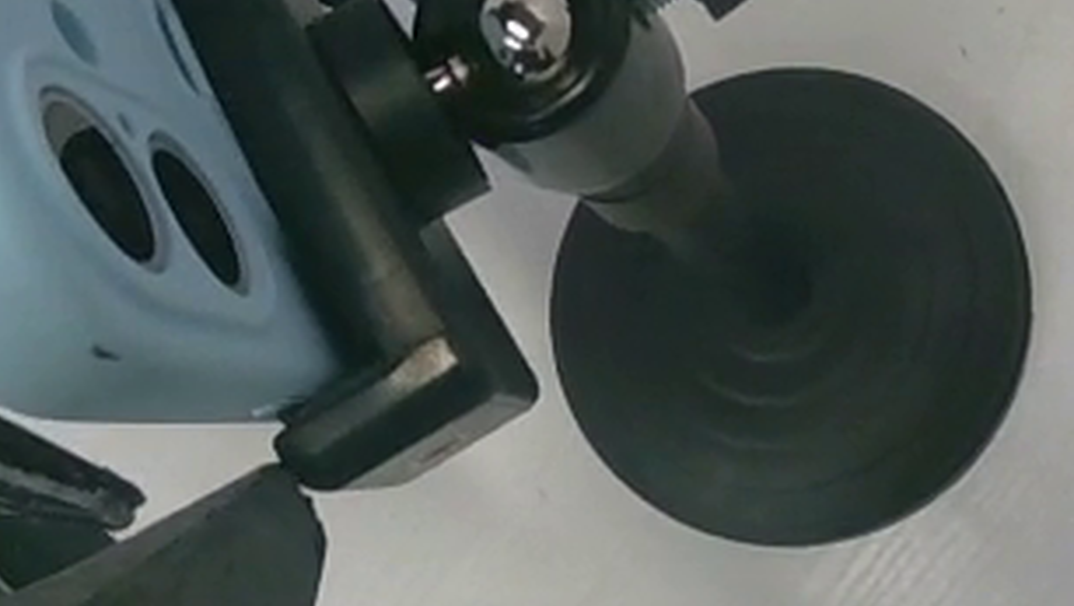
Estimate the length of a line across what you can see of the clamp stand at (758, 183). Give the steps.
Physical size ≈ 9.5 cm
Edges: (558, 273), (926, 109)
Size in the image = sqrt((926 - 558)^2 + (273 - 109)^2) = 403 px
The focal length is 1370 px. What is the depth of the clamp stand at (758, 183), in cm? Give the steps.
Depth = focal length * physical size / size in the image = 1370 * 9.5 / 403 = 32.3 cm
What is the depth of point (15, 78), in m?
0.101
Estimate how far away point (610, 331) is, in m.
0.321
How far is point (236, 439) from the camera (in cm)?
35.1
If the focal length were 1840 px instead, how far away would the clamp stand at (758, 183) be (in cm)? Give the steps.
Depth = focal length * physical size / size in the image = 1840 * 9.5 / 403 = 43.4 cm
